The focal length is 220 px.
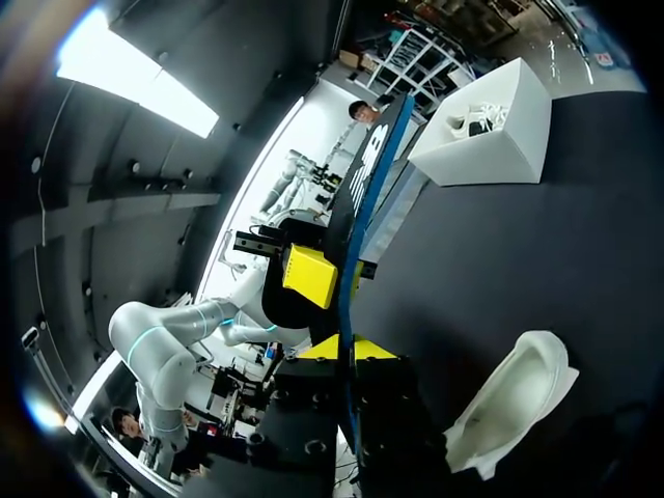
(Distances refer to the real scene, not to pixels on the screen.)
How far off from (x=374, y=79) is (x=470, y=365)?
16.338ft

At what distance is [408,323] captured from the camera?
469 millimetres

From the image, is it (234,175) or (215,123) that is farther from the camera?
(234,175)

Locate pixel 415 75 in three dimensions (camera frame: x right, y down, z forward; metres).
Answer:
(1.260, -3.353, 2.873)

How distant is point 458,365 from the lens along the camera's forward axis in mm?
292

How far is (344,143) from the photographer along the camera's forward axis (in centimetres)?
400.1

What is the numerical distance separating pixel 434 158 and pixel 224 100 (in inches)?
157.44

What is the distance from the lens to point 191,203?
9.840ft

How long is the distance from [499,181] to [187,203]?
3.957m

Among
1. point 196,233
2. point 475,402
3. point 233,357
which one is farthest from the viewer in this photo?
point 233,357

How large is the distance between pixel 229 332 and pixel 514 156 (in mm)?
806

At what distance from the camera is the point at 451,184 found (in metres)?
0.557

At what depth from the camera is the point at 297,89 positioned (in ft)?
12.193

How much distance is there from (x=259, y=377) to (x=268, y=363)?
128.42 inches

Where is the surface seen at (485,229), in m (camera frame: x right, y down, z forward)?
(0.283, -0.053, 0.383)

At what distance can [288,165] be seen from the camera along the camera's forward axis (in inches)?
54.36

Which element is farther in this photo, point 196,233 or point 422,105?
point 196,233

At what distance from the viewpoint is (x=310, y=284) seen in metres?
0.112

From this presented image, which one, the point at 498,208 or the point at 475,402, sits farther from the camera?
the point at 498,208

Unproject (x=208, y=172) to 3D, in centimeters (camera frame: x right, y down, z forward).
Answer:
(-289.3, -171.4, 360.8)

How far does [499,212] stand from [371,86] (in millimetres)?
4920

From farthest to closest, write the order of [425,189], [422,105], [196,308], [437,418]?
[422,105], [425,189], [196,308], [437,418]

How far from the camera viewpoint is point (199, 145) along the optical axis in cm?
284.1
